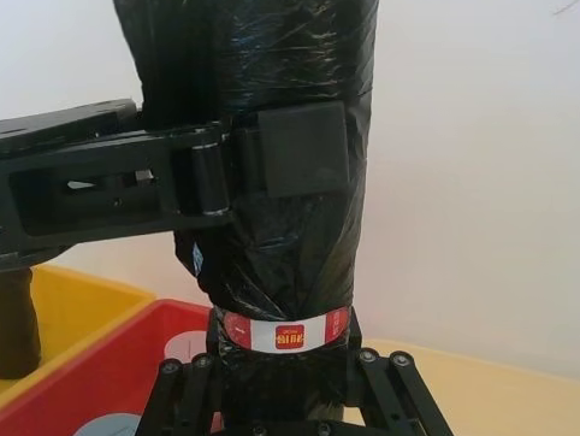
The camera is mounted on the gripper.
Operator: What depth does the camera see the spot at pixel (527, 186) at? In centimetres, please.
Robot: About 35.8 cm.
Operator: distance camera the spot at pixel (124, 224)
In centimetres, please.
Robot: The camera is 10.4 cm from the spot at pixel (124, 224).
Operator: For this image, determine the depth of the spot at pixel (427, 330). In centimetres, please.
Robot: Close to 42.1 cm.
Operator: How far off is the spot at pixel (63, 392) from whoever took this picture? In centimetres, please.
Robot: Maybe 33.9 cm.
